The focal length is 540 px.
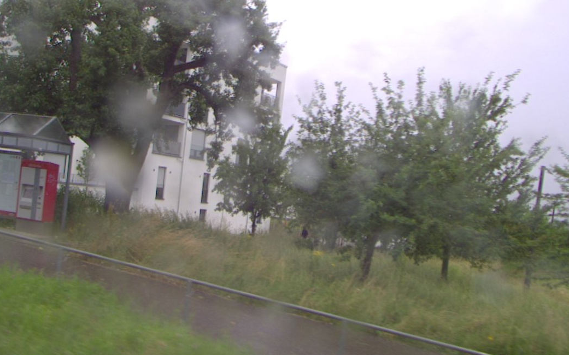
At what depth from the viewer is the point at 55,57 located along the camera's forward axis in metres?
17.2

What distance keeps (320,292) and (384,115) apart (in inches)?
229

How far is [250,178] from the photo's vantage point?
80.4 ft

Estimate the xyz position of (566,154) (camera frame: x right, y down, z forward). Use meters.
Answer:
(7.66, -0.58, 15.40)

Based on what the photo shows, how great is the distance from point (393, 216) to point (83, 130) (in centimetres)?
833

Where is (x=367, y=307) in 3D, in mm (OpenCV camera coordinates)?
(1668, 2552, 11032)

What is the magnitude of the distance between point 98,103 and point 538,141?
643 inches

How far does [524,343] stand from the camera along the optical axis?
10.2 metres

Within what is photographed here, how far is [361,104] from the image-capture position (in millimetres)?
15463

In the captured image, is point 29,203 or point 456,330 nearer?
point 456,330

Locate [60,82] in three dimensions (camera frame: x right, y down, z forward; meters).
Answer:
(-6.38, -2.61, 15.06)

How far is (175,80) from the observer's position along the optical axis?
22.0m

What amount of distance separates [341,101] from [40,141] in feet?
27.7

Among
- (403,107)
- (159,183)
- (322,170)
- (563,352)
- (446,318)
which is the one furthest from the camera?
(159,183)

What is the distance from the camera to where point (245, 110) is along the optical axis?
21.4 m

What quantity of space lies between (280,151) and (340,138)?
10.3 metres

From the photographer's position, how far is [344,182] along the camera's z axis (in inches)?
538

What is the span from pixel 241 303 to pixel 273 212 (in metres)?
12.7

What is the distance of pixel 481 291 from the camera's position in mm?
18167

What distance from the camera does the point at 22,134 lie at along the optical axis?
13.1 m

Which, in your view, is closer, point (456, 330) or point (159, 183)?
point (456, 330)

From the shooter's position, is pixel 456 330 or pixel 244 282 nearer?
pixel 456 330

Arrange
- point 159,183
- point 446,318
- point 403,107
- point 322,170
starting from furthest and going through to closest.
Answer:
1. point 159,183
2. point 403,107
3. point 322,170
4. point 446,318
